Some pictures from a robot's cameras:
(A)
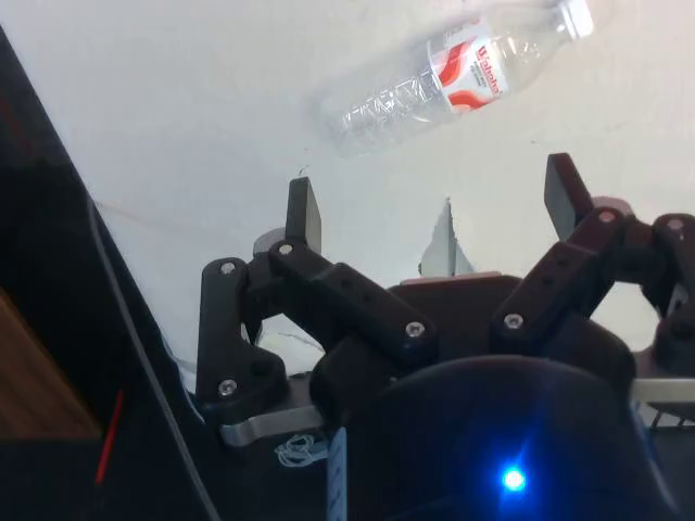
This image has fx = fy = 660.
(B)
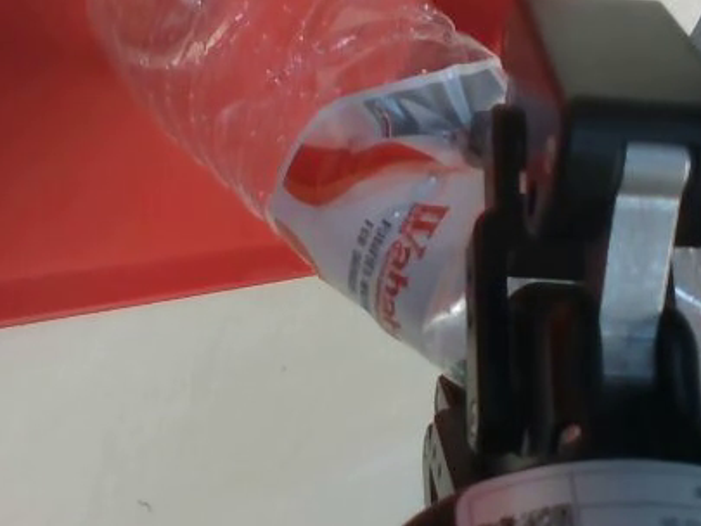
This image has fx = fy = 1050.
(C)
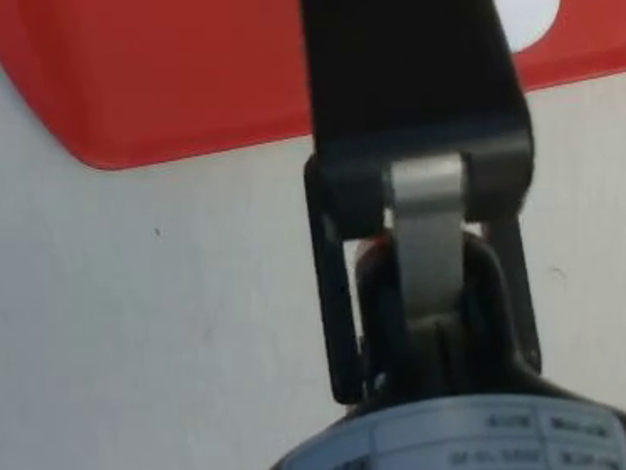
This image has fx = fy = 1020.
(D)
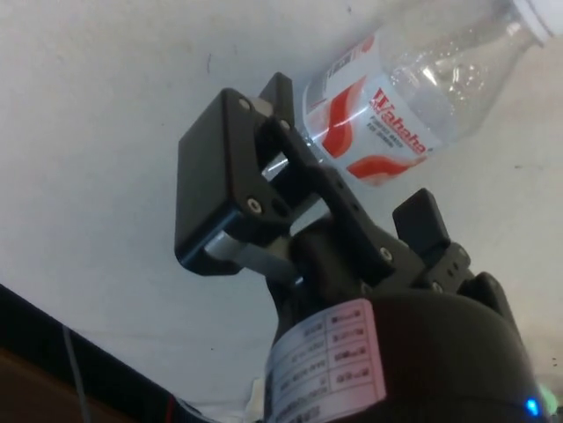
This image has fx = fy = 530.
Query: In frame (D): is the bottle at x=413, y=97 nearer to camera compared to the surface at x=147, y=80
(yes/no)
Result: Yes.
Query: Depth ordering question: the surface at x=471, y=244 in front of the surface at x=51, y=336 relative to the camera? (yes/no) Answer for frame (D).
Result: Yes.
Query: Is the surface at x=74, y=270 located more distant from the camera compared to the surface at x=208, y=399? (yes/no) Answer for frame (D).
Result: No.
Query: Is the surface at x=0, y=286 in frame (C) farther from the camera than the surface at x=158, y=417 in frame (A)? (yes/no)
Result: No.
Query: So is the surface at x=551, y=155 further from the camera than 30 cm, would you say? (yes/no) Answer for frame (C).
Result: Yes.
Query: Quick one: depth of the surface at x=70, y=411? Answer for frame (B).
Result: 41.6 cm.
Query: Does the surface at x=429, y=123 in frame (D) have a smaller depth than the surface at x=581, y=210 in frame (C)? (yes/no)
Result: Yes.
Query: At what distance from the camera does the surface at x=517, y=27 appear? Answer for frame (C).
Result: 34.8 cm.
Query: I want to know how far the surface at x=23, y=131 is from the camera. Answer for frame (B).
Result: 32.3 cm.
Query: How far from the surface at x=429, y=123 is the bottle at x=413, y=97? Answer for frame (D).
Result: 1.5 cm.
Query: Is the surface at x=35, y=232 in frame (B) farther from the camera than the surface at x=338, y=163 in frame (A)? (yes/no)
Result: No.
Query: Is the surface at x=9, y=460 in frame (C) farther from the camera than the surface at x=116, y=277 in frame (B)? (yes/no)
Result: Yes.
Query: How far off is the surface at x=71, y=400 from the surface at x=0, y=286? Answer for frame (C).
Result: 10.0 cm.
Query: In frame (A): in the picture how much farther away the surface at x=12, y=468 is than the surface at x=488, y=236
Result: 40.3 cm.
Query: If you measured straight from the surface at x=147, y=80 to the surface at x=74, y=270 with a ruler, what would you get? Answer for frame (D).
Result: 23.7 cm.
